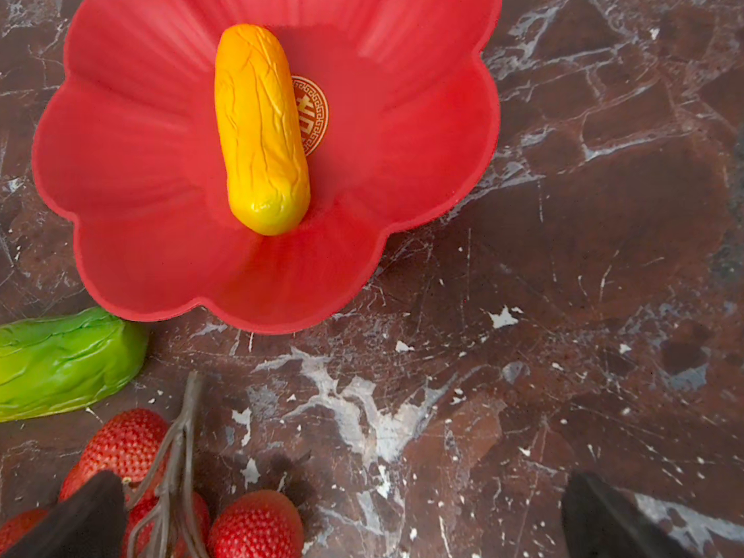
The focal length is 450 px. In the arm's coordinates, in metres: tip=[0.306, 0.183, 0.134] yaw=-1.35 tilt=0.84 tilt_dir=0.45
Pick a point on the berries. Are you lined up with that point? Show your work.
Berries: at (257, 538)
Spot straight below the gripper: (402, 444)
Gap right in the picture ~ -0.056 m
Gap up in the picture ~ -0.030 m
Picture right, in the arm's axes = (cos(yaw), sin(yaw)) = (cos(-1.35), sin(-1.35)) = (0.219, -0.976)
Picture up, in the arm's axes = (-sin(yaw), cos(yaw)) = (0.976, 0.219)
Move = gap right * picture right + gap up * picture up = -0.056 * (0.219, -0.976) + (-0.030) * (0.976, 0.219) = (-0.042, 0.048) m
New position = tip + move = (0.306, 0.183) + (-0.042, 0.048) = (0.264, 0.231) m
Length of the move = sqrt((-0.042)**2 + 0.048**2) = 0.064 m
Lined up (within 0.02 m)? 0.064 >= 0.02, so no
